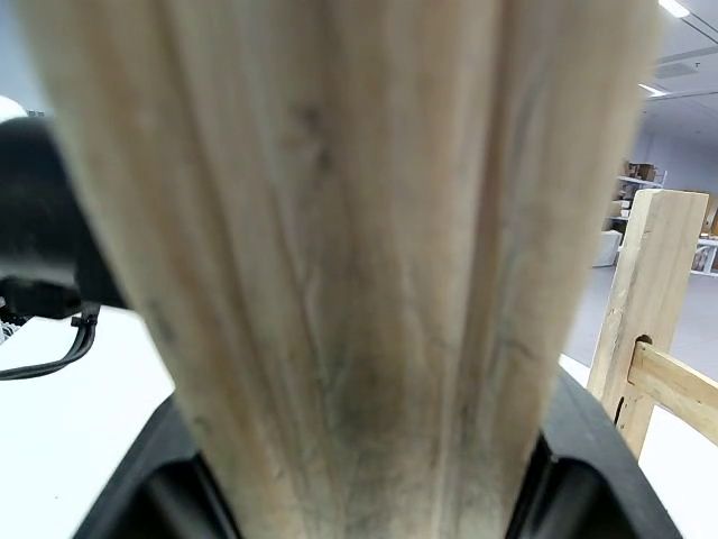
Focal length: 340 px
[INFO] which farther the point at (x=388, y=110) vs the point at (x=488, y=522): the point at (x=488, y=522)
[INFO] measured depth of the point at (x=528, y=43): 0.04 meters
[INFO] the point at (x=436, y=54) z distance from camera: 0.04 meters
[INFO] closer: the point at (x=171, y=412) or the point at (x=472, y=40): the point at (x=472, y=40)
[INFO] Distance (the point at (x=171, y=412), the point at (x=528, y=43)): 0.08 meters
